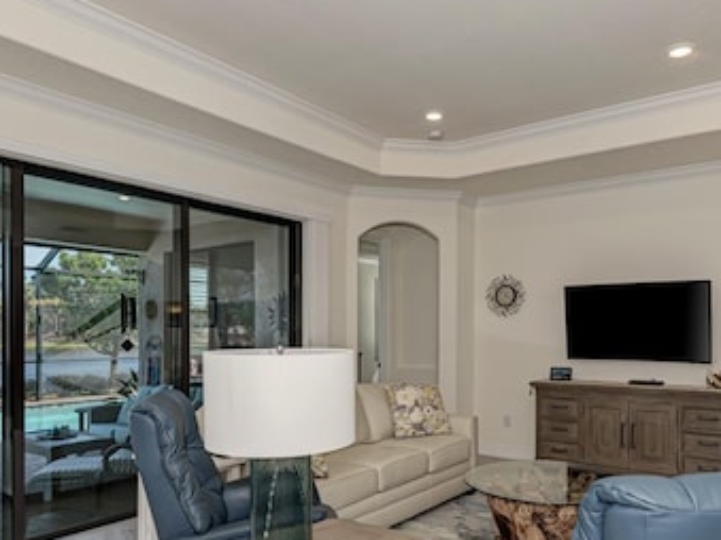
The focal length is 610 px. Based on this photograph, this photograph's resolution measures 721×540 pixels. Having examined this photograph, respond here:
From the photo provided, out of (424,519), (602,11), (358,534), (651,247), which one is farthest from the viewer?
(651,247)

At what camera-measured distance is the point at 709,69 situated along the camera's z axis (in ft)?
12.5

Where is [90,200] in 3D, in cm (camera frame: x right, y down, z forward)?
(-183, -45, 433)

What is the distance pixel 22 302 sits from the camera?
12.5 feet

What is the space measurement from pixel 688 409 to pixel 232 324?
12.3 feet

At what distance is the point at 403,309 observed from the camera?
7.20 m

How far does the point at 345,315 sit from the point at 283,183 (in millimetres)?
1381

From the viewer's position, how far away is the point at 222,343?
5.10 meters

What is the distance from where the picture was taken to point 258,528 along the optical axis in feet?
5.76

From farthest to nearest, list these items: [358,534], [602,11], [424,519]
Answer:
[424,519] → [602,11] → [358,534]

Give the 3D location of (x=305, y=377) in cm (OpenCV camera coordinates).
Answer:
(-14, 29, 161)

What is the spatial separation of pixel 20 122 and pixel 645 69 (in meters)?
3.73

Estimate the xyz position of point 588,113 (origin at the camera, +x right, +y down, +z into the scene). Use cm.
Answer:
(172, -116, 455)

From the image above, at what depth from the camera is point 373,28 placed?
3.42 m

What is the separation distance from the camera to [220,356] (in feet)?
5.53

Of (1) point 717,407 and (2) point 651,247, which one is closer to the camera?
(1) point 717,407

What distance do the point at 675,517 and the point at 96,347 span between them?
13.3 ft

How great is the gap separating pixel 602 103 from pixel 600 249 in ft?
5.30

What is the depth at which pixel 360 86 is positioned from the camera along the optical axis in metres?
4.19

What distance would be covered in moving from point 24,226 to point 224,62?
1586 mm

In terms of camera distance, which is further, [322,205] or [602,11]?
[322,205]

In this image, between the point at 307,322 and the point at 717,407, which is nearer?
the point at 717,407

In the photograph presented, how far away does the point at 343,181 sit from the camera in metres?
5.66
